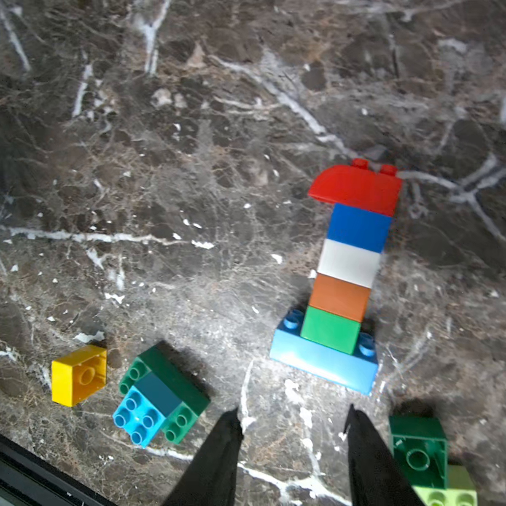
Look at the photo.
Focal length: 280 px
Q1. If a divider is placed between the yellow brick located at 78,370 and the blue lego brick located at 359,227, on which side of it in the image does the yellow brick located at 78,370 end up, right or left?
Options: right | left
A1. left

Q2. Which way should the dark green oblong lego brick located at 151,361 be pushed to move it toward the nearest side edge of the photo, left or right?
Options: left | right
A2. left

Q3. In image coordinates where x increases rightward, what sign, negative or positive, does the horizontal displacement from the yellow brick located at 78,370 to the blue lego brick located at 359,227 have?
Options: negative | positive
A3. positive

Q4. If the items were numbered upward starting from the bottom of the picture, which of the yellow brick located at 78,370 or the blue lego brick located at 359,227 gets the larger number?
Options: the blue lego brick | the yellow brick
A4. the blue lego brick

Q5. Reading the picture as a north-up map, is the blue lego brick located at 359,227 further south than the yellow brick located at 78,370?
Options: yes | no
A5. no

